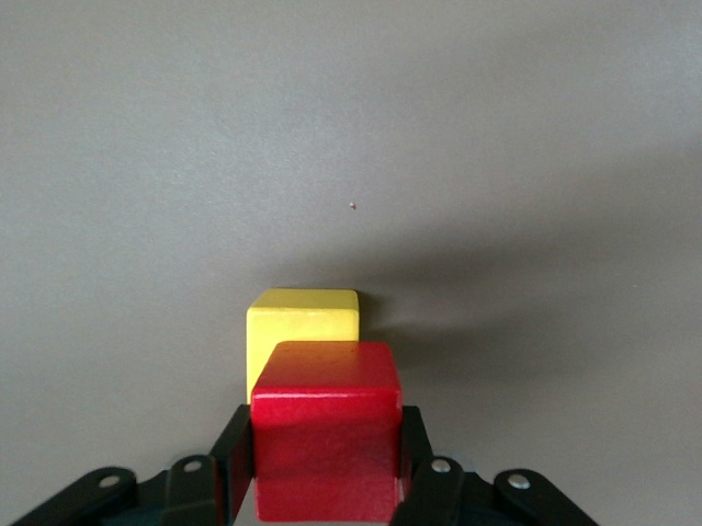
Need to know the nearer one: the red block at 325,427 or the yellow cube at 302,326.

Looking at the red block at 325,427 and the yellow cube at 302,326, the camera sits closer to the red block.

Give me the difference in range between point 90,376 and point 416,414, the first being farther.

The depth gap between point 416,414 and the farther point 90,376 is 3.3 in.

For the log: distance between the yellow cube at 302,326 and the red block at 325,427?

The real-world distance between the yellow cube at 302,326 and the red block at 325,427 is approximately 2.2 in.

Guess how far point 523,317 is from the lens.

The z-distance from the camera to point 523,317 is 9.3 in.

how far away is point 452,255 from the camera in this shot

Point 452,255 lies at roughly 9.0 in from the camera.

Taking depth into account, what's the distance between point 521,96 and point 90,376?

Straight-line distance, point 521,96 to point 90,376: 10.9 in.

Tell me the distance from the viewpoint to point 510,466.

Relative to the camera, point 510,466 sits at a depth of 9.7 in.

